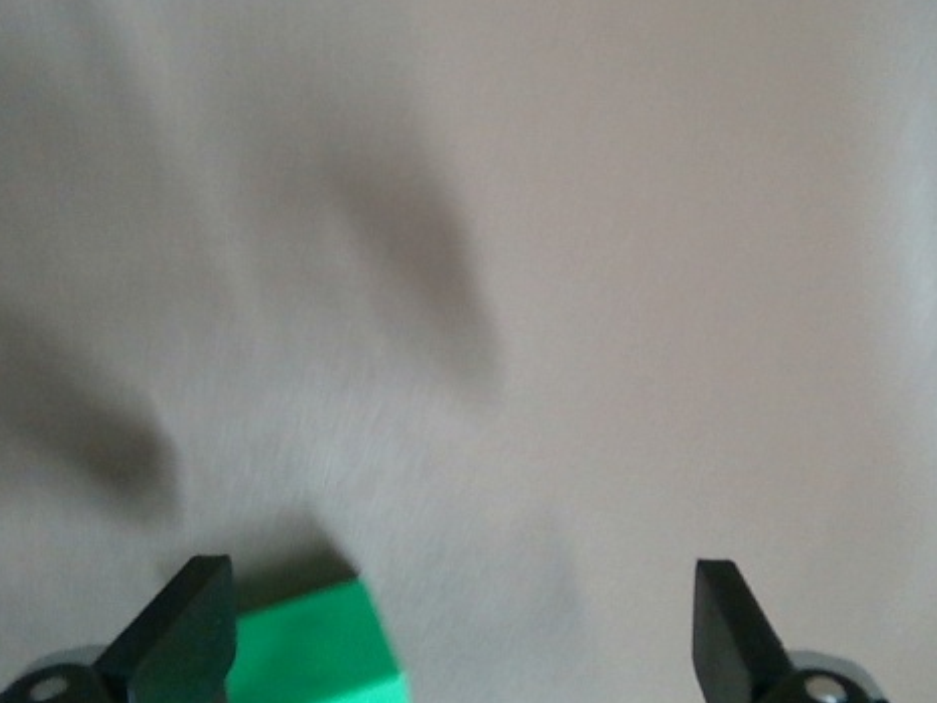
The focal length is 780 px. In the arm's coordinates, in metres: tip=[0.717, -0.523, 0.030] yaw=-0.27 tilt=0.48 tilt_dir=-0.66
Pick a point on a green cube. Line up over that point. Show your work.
Green cube: at (325, 683)
Spot straight below the gripper: (409, 524)
Offset right in the picture: about -0.030 m
Offset up in the picture: about -0.013 m
Picture right, in the arm's axes = (cos(yaw), sin(yaw)) = (cos(-0.27), sin(-0.27)) = (0.964, -0.267)
Picture up, in the arm's axes = (-sin(yaw), cos(yaw)) = (0.267, 0.964)
Move = offset right * picture right + offset up * picture up = -0.030 * (0.964, -0.267) + (-0.013) * (0.267, 0.964) = (-0.032, -0.005) m
New position = tip + move = (0.717, -0.523) + (-0.032, -0.005) = (0.685, -0.528) m
Length of the move = sqrt((-0.032)^2 + (-0.005)^2) = 0.032 m
Lined up already (within 0.02 m)? 0.032 >= 0.02, so no
